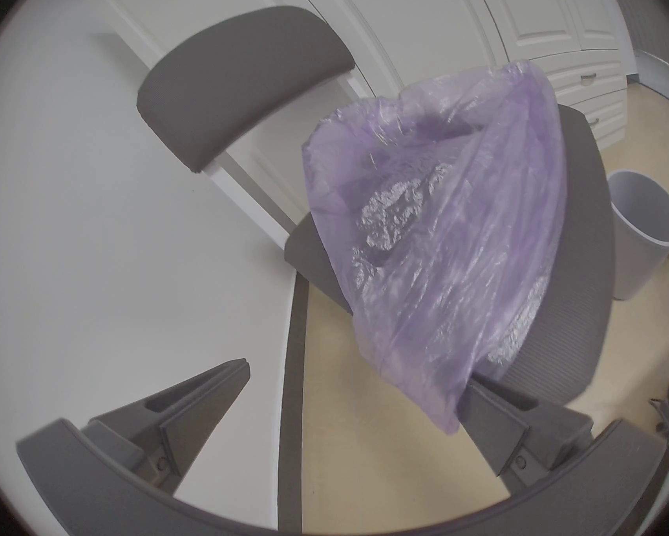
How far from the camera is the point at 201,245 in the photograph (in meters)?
0.550

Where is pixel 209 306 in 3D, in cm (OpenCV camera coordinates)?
(-34.2, 10.7, 50.3)

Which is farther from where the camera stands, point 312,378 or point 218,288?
point 312,378

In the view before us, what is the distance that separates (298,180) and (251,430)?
0.701 m

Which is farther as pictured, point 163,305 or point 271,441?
point 271,441

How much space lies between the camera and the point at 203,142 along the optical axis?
225mm

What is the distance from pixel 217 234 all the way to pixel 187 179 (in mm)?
210

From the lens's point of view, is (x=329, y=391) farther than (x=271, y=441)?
Yes

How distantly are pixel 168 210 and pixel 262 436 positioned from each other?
657 mm

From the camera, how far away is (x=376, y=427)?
0.450 m

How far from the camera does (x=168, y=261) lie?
16.94 inches

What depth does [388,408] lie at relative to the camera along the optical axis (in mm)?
465

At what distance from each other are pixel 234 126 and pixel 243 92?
0.185 ft

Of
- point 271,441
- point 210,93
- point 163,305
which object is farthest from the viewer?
point 271,441

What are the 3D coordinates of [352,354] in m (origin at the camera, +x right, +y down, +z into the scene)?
(0.058, 0.279, 0.631)

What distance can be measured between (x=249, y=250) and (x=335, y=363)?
50.6 centimetres

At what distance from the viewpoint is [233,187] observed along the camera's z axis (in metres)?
0.290

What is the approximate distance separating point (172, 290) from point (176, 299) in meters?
0.023

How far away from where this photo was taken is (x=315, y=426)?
54.7cm

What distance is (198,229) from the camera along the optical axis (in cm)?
54.5

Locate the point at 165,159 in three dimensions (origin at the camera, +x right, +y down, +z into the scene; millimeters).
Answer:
(-535, -337, 478)

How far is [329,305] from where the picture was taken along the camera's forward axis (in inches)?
32.57

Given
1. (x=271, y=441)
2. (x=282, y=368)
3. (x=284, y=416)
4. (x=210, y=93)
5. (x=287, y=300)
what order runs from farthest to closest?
(x=287, y=300) > (x=282, y=368) > (x=284, y=416) > (x=271, y=441) > (x=210, y=93)
